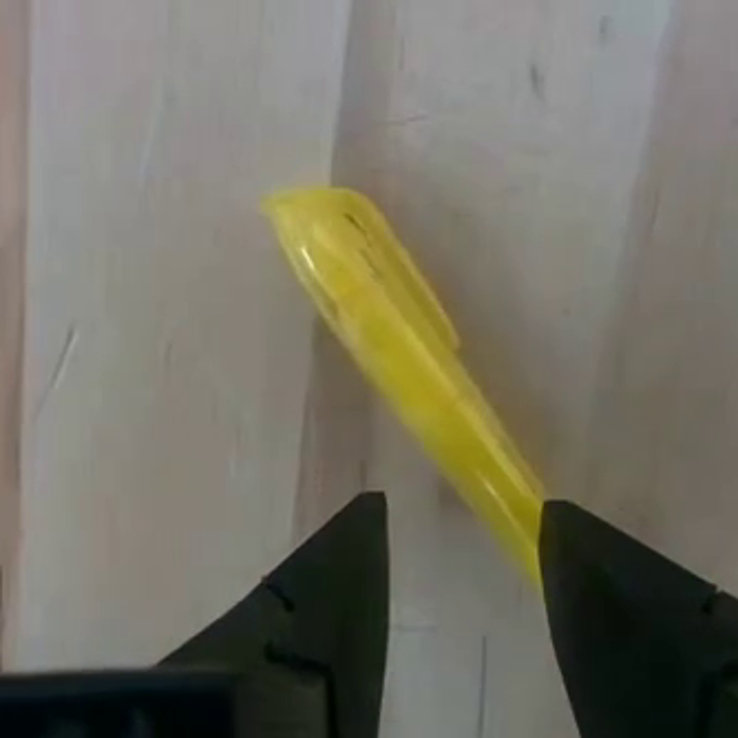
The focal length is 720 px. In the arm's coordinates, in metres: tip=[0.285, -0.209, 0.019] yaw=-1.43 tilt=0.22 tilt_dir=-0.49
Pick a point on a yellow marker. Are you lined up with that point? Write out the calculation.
Yellow marker: pixel (403, 365)
Going straight down, the gripper lands at: (466, 515)
Gap right in the picture ≈ -0.011 m
Gap up in the picture ≈ 0.025 m
Picture right, in the arm's axes = (cos(yaw), sin(yaw)) = (cos(-1.43), sin(-1.43)) = (0.140, -0.990)
Picture up, in the arm's axes = (-sin(yaw), cos(yaw)) = (0.990, 0.140)
Move = gap right × picture right + gap up × picture up = -0.011 × (0.140, -0.990) + 0.025 × (0.990, 0.140) = (0.023, 0.014) m
Goal = tip + move = (0.285, -0.209) + (0.023, 0.014) = (0.308, -0.195) m
Length of the move = √(0.023² + 0.014²) = 0.027 m
Lined up (within 0.02 m)? 0.027 ≥ 0.02, so no
